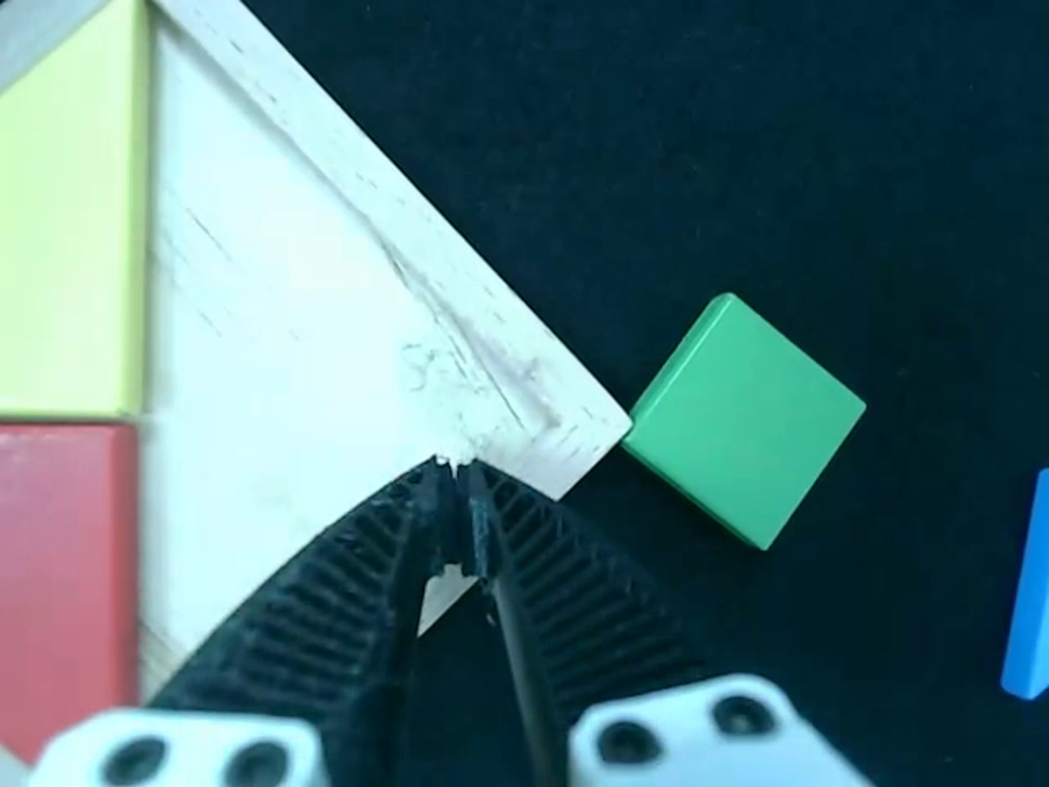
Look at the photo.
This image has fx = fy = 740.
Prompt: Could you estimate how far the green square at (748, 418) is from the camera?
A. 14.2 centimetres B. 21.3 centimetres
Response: A

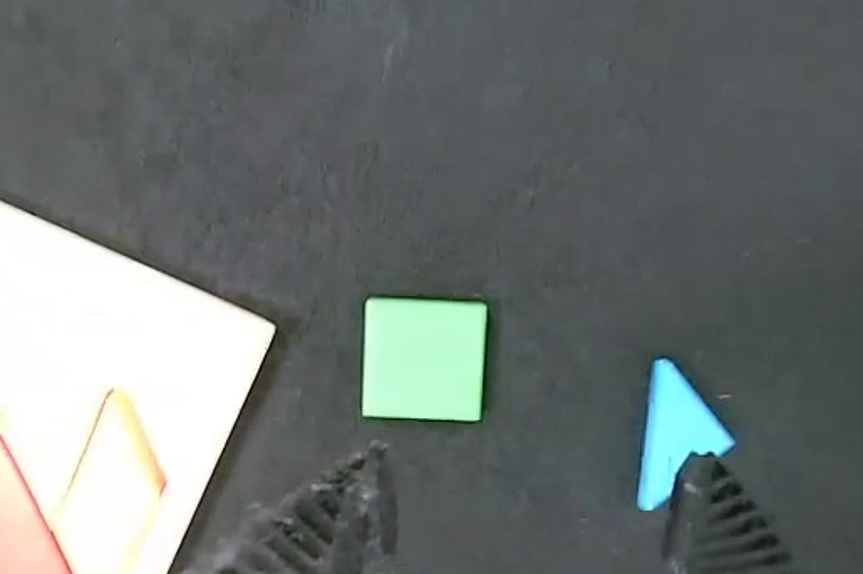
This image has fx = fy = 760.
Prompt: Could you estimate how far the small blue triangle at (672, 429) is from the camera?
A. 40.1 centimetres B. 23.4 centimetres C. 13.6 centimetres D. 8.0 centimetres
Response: B

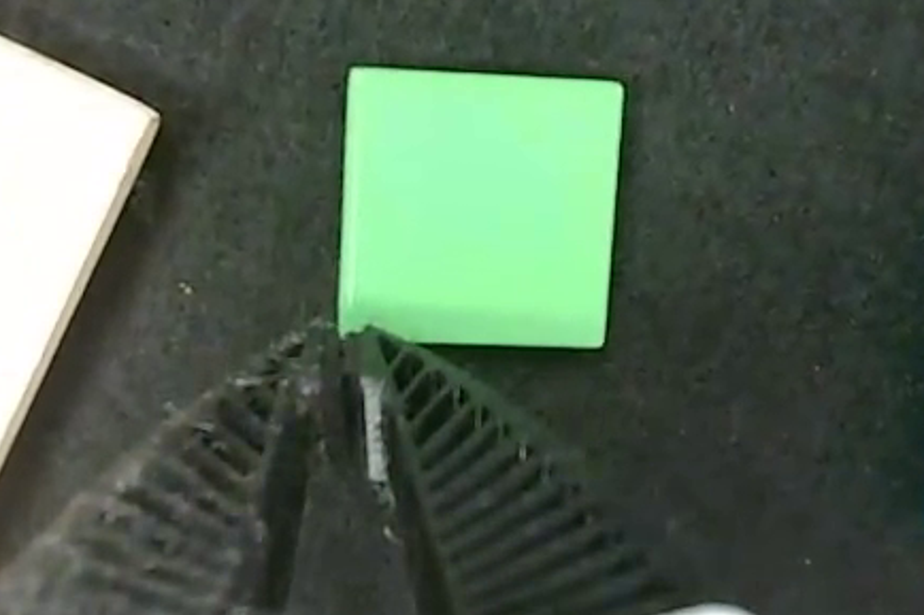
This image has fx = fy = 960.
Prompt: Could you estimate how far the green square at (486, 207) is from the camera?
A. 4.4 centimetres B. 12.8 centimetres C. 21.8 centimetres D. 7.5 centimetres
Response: B

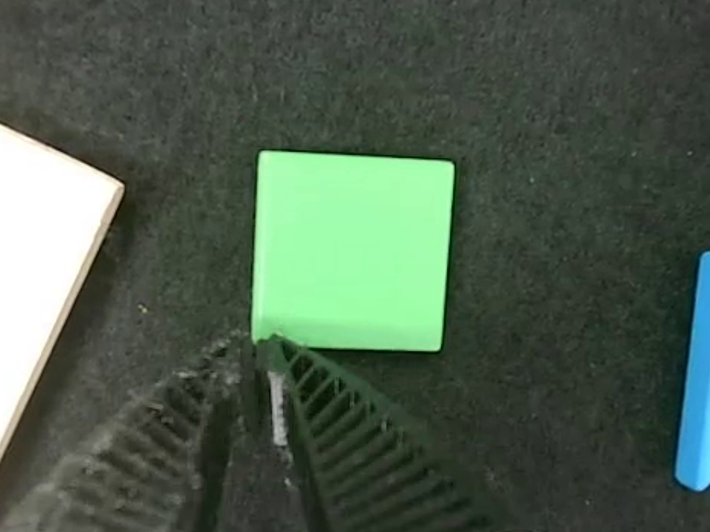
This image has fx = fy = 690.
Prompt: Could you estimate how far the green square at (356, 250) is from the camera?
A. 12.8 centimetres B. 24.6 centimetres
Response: A

